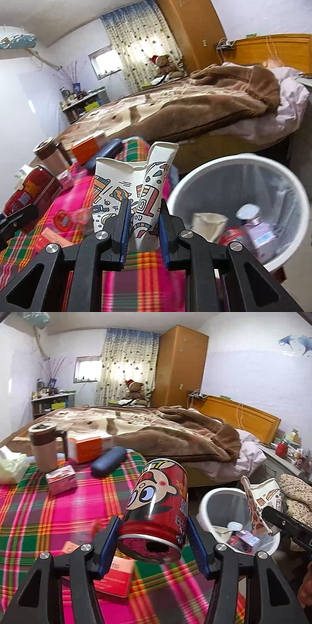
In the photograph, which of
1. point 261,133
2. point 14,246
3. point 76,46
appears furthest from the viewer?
point 76,46

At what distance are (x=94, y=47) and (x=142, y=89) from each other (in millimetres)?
1182

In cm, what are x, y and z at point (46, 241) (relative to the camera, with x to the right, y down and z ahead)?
(-21.1, 16.7, 23.4)

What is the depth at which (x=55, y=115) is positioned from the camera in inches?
83.21

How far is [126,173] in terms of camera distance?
13.4cm

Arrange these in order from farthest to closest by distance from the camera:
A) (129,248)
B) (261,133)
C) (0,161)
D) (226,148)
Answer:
(0,161), (226,148), (261,133), (129,248)

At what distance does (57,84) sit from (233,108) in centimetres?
283.4

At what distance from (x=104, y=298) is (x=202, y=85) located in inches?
58.83

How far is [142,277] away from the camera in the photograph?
0.17m

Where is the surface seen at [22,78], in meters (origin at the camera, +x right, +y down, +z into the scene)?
(-1.758, -1.100, 1.457)

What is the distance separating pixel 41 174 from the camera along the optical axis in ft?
0.52

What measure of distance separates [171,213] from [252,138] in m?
0.56

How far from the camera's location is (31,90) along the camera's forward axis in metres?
1.65

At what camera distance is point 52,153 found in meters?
0.46

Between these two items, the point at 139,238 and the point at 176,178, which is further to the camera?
the point at 176,178

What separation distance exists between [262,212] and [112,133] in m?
0.81

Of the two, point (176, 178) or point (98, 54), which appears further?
point (98, 54)

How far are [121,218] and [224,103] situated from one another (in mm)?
675

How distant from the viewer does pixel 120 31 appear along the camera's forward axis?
208.3 centimetres

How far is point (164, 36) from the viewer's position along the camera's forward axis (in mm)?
2153

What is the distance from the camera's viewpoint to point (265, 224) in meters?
0.20

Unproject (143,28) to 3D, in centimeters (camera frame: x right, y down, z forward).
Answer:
(-14.3, -213.1, 209.1)

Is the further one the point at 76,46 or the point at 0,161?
the point at 76,46
